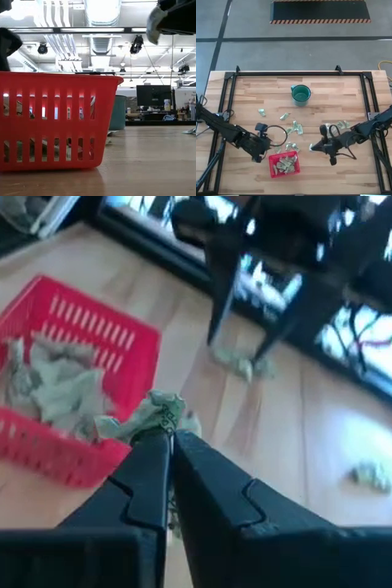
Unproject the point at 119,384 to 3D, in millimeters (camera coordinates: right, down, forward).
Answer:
(-66, -6, 338)

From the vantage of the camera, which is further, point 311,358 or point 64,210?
point 311,358

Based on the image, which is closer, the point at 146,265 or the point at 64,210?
the point at 64,210

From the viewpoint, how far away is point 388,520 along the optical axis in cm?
41.7

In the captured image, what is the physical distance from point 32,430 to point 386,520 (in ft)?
1.169

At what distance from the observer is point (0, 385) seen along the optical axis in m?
0.265

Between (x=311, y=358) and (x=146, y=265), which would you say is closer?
(x=146, y=265)

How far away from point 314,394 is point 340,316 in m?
0.168

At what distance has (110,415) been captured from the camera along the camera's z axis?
11.75 inches

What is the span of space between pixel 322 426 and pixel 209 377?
0.489 feet

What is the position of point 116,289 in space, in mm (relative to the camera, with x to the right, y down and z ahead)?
(-95, -122, 467)

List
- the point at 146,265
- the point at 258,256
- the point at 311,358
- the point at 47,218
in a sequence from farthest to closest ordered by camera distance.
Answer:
1. the point at 311,358
2. the point at 146,265
3. the point at 47,218
4. the point at 258,256

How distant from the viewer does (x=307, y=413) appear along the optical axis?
1.602ft

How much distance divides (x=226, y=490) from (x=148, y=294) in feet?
1.493

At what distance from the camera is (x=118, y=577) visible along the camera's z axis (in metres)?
0.035

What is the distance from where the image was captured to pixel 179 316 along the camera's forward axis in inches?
19.63

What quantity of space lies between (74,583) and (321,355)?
612mm

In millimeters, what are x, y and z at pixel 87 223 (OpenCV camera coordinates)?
(-155, -243, 555)

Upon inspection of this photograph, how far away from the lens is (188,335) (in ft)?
1.567

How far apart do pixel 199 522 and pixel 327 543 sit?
0.142ft

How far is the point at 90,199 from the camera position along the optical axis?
0.531m

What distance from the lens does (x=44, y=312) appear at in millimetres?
316

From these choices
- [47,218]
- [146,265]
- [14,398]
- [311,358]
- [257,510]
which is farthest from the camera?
[311,358]
